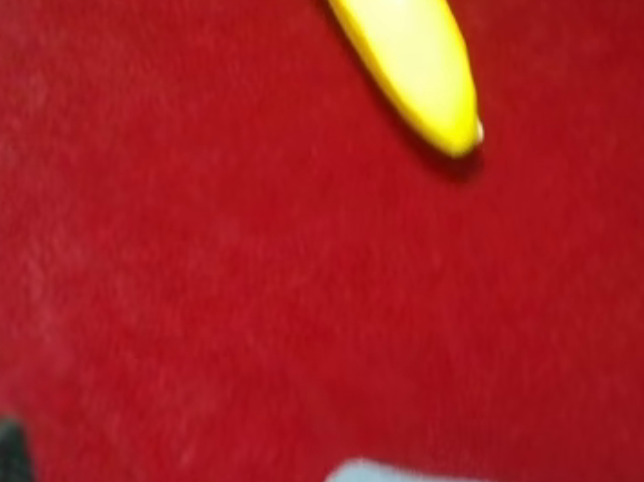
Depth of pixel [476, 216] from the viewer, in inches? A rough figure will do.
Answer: 15 inches
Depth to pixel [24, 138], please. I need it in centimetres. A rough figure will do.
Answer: 37 centimetres
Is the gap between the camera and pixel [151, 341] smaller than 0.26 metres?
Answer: no
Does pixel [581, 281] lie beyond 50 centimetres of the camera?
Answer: no
